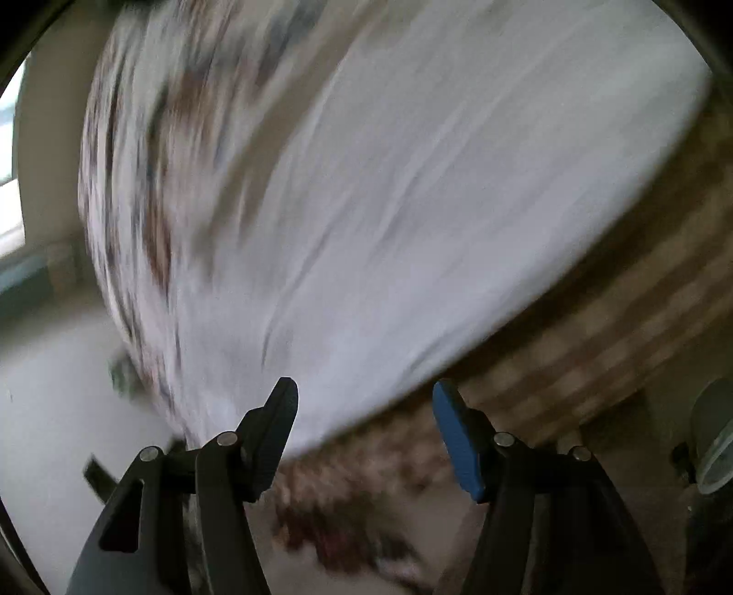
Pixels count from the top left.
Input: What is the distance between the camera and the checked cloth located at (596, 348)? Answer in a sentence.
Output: Along the camera's viewing axis, the checked cloth located at (596, 348) is 91 mm out.
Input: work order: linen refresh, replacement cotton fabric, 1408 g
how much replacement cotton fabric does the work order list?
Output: the work order lists 1408 g of replacement cotton fabric.
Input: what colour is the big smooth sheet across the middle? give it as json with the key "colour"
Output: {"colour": "white"}
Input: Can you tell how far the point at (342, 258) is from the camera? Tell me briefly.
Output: The point at (342, 258) sits 138 mm from the camera.
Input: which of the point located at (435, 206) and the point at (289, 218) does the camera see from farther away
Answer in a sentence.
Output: Of the point located at (435, 206) and the point at (289, 218), the more remote from the camera is the point at (289, 218).
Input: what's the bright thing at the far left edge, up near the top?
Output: a window
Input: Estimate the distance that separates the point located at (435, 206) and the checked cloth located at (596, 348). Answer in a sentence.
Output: As the crow flies, the point located at (435, 206) to the checked cloth located at (596, 348) is 94 mm.
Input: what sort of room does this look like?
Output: a bedroom, by a bed
